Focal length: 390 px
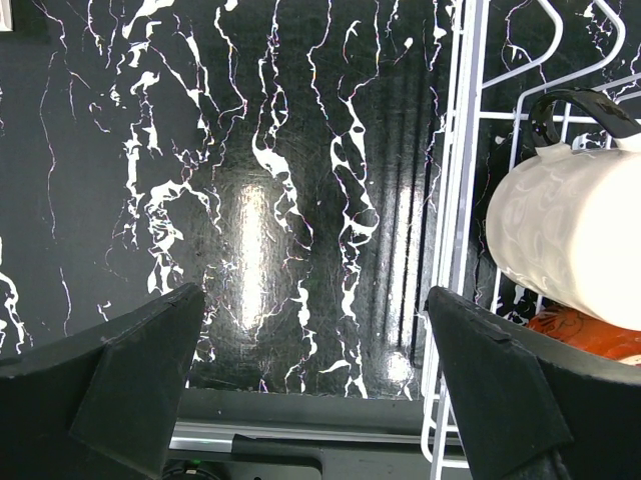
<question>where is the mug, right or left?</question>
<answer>right</answer>
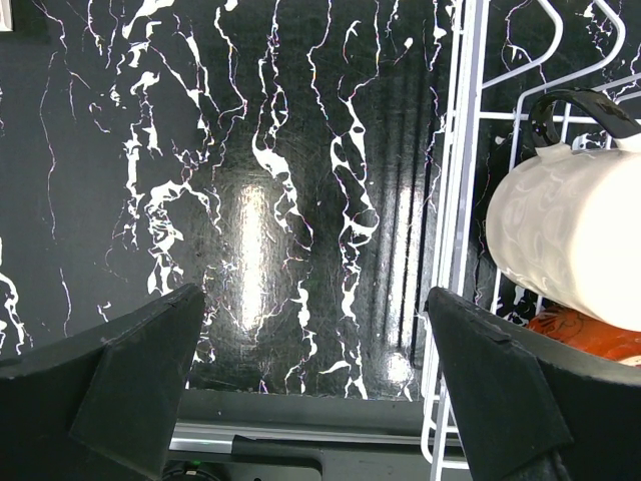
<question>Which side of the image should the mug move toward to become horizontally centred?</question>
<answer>left</answer>
